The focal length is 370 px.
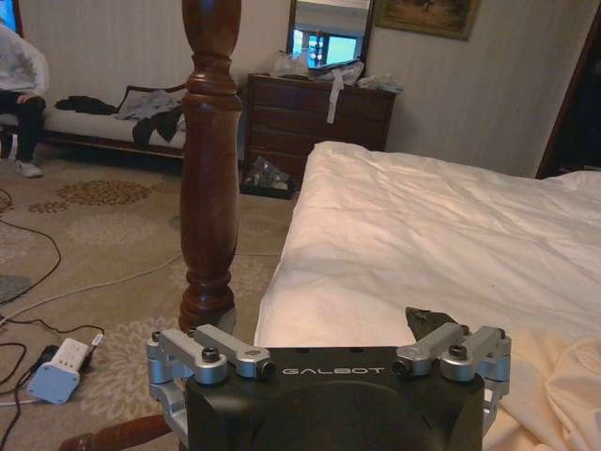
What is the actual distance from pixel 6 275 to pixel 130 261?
474 millimetres

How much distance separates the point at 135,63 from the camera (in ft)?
10.993

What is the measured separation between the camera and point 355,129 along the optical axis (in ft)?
9.862

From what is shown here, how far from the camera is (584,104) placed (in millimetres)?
3114

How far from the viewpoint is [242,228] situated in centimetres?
228.3

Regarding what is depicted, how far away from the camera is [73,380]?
101.4 centimetres

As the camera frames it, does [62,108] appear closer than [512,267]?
No

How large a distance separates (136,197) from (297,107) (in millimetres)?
1403

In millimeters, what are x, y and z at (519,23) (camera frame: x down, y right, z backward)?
(-1758, 1839, -3105)

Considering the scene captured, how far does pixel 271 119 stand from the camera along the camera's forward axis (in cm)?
300.7

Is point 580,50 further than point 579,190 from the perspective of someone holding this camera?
Yes

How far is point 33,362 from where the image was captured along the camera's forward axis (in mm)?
1124

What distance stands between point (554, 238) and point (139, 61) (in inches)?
142.13

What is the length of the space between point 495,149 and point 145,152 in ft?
10.241

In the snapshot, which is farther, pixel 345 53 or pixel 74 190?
pixel 345 53

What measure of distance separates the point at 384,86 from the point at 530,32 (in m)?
1.421

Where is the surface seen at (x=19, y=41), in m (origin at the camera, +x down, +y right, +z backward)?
(-1.312, -1.966, -2.552)

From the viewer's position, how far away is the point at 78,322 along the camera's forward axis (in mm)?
1310

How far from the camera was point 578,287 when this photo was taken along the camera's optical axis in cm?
59.6

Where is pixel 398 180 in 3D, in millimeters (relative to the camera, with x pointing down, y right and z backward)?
(-156, 302, -1161)

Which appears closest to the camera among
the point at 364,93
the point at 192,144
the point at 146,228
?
the point at 192,144

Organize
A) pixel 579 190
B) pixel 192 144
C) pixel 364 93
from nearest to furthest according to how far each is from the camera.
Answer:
pixel 192 144 → pixel 579 190 → pixel 364 93

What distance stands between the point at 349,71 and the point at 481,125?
1.407 metres
